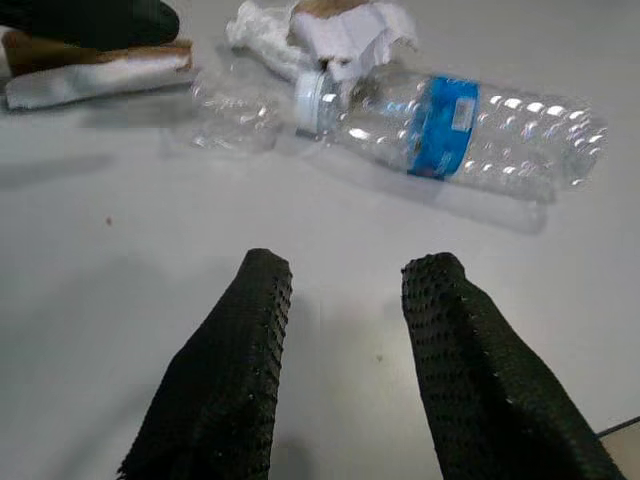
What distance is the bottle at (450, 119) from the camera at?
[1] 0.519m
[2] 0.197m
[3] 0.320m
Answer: [2] 0.197m
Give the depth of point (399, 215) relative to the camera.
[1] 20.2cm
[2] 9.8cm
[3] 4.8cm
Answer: [1] 20.2cm
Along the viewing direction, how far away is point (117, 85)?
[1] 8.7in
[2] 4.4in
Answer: [1] 8.7in
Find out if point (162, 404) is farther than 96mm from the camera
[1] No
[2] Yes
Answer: [1] No
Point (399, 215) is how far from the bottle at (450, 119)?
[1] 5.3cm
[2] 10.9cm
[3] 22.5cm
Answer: [1] 5.3cm
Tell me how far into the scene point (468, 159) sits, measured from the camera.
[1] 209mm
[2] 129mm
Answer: [1] 209mm
